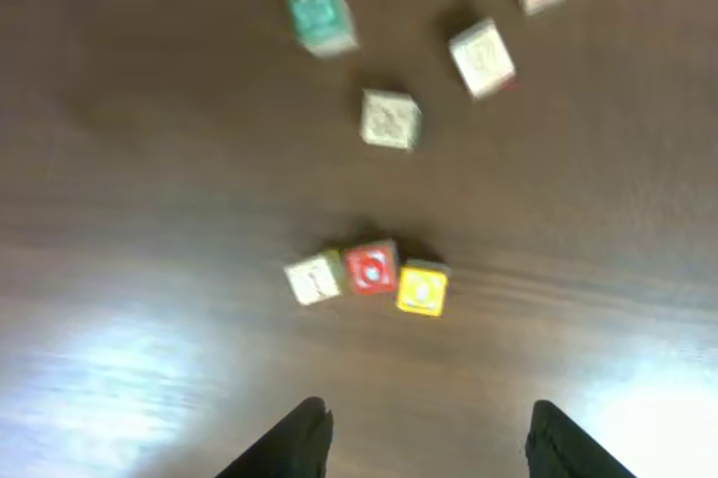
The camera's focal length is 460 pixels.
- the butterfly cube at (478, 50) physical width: 2.9 centimetres
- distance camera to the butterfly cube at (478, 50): 27.5 centimetres
